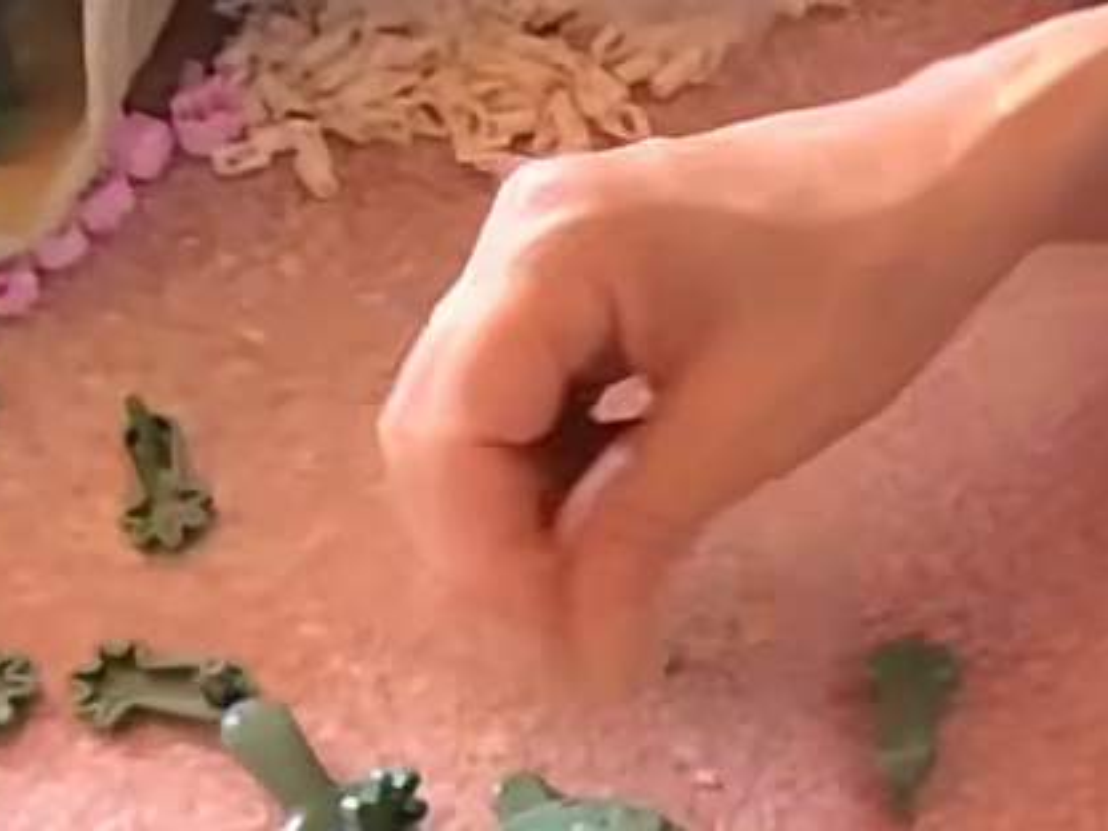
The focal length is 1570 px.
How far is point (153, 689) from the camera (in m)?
0.325
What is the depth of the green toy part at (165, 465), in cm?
36.6
